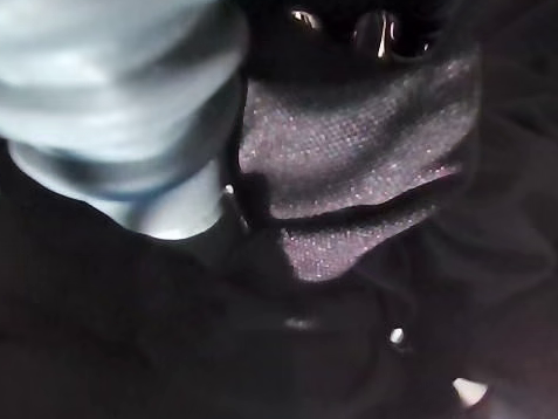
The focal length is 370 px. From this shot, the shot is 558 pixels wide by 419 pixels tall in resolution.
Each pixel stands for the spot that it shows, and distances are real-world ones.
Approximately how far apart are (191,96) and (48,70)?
1.9cm

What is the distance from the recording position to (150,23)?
50 millimetres

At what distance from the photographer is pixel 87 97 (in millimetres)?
55

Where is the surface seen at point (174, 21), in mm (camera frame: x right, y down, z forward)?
(-14, -25, 51)

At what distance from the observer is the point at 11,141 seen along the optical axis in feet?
0.219

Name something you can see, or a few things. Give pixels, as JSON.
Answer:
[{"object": "black garment", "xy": [348, 163]}]

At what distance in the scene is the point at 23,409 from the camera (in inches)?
3.22

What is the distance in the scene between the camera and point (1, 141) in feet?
0.317

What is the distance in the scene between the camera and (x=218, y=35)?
57mm

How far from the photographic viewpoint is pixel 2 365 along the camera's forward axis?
86mm

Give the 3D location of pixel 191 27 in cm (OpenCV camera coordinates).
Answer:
(-1.2, -2.5, 5.3)

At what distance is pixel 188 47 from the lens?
0.054m
